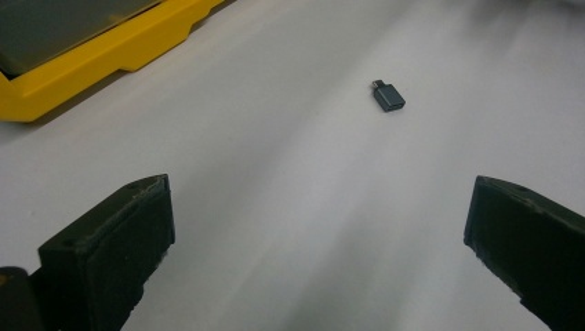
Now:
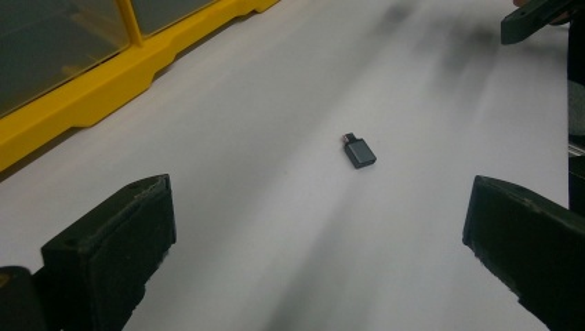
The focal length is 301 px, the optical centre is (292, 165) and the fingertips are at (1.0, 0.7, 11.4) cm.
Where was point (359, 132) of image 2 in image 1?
[388, 77]
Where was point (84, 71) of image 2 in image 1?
[128, 18]
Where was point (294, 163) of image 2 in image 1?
[325, 106]
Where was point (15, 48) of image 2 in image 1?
out of view
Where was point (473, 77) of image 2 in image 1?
[503, 27]
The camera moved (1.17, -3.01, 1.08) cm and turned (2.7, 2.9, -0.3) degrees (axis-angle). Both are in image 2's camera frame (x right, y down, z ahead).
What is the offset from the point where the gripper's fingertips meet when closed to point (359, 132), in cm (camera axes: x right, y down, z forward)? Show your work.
Same point in image 1: (388, 77)
Lens distortion: small
Corrected for the turn = (388, 77) rotated by (-2.7, -2.9, 0.3) degrees = (371, 94)
Parallax in y = 94 - 132 = -38 px
Pixels from centre = 94 - 165 = -71 px
Depth = (focal length * move down - pixels from centre * move ahead) / parallax = (301 * (-3.01) - (-71) * 1.08) / (-38) = (-906.01 - (-76.68)) / (-38) = -829.33 / (-38) = 21.8 cm
Right of the camera = (x - centre x) * depth / focal length = (359 - 292) * 21.8 / 301 = 4.9 cm
Down from the camera = (y - centre y) * depth / focal length = (132 - 165) * 21.8 / 301 = -2.4 cm
Offset = (right, down, depth) - fingertips = (4.9, -2.4, 21.8) - (1.0, 0.7, 11.4) = (3.9, -3.1, 10.4) cm
Is that point where the fingertips would close? no
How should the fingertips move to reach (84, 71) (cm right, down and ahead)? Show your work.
Same point in image 1: (128, 18)
Lens distortion: small
Corrected for the turn = (128, 18) rotated by (-2.7, -2.9, 0.3) degrees = (112, 30)
Parallax in y = 30 - 71 = -41 px
Pixels from centre = 30 - 165 = -135 px
Depth = (focal length * move down - pixels from centre * move ahead) / parallax = (301 * (-3.01) - (-135) * 1.08) / (-41) = (-906.01 - (-145.8)) / (-41) = -760.21 / (-41) = 18.5 cm
Right of the camera ~ -12.9 cm
Down from the camera ~ -5.9 cm
Offset = (right, down, depth) - fingertips = (-12.9, -5.9, 18.5) - (1.0, 0.7, 11.4) = (-13.9, -6.6, 7.1) cm
Is that point where the fingertips would close? no
